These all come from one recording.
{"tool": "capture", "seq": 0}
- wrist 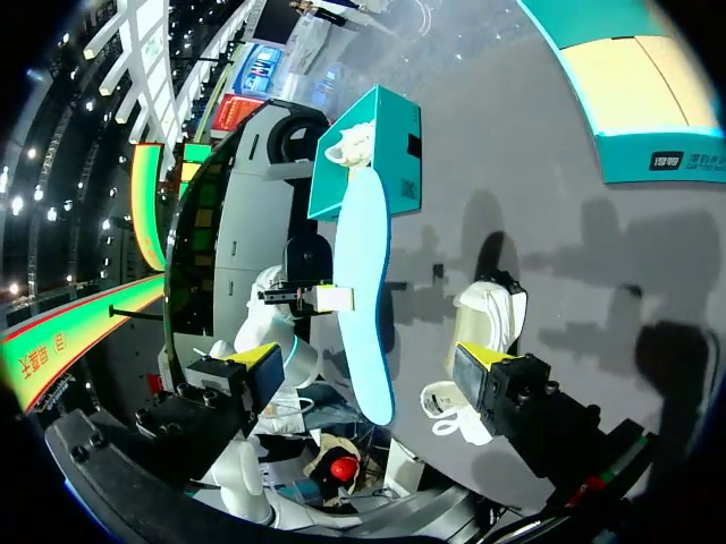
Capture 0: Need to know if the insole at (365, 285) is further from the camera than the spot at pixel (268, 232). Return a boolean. false
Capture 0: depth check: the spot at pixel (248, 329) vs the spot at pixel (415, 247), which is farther the spot at pixel (415, 247)
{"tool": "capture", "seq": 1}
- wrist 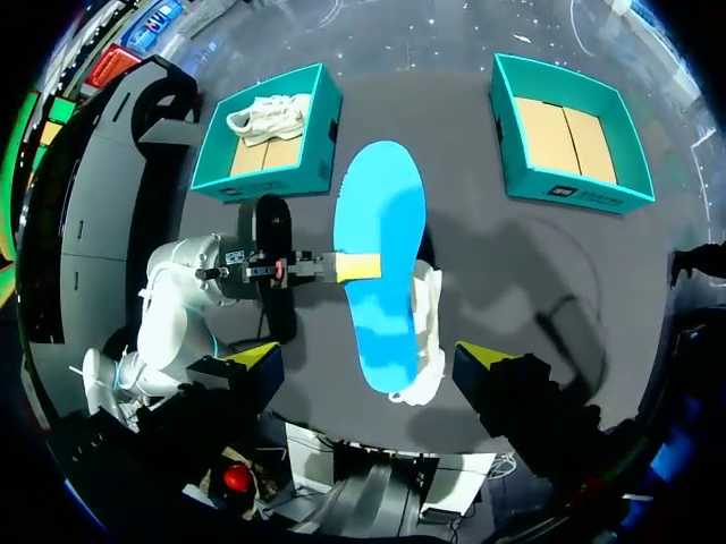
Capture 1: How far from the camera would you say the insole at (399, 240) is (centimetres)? 21.5 centimeters
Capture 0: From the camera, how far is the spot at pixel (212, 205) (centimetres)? 216.5 centimeters
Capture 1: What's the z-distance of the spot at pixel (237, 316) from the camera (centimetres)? 59.7 centimeters
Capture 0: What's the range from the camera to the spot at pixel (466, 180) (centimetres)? 42.7 centimeters
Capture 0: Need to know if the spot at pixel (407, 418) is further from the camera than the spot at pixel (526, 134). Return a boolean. true
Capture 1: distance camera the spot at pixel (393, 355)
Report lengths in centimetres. 22.4 centimeters
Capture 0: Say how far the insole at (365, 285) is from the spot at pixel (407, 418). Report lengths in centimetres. 48.8 centimeters
